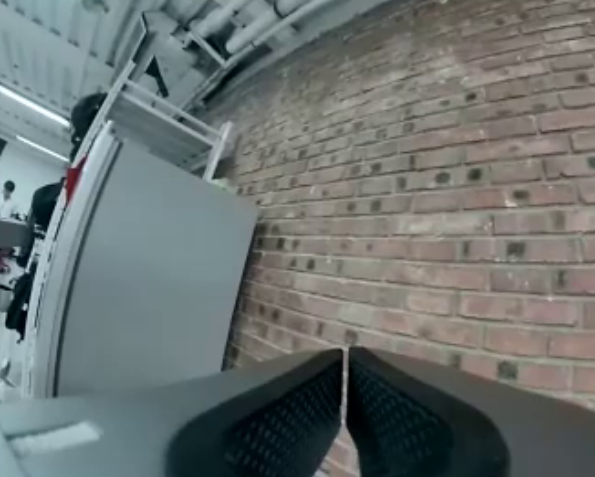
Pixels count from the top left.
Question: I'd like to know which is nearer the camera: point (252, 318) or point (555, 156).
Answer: point (555, 156)

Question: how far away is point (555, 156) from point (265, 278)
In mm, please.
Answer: 899

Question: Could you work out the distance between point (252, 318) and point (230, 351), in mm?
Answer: 168

